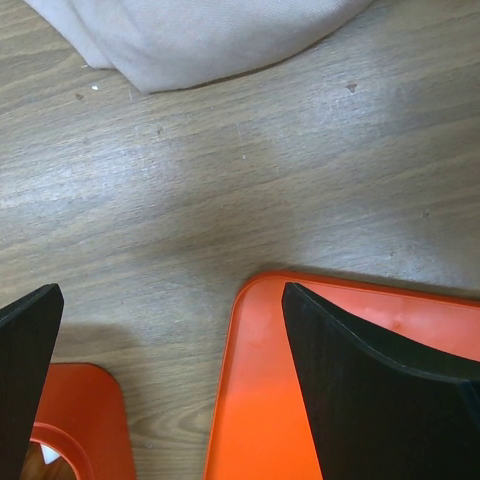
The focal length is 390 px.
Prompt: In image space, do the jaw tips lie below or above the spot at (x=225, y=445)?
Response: Above

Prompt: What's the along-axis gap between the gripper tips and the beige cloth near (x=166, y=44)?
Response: Approx. 8.2 cm

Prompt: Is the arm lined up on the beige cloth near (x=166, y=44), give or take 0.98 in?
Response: No

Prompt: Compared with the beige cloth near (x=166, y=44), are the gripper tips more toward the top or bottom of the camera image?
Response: Bottom

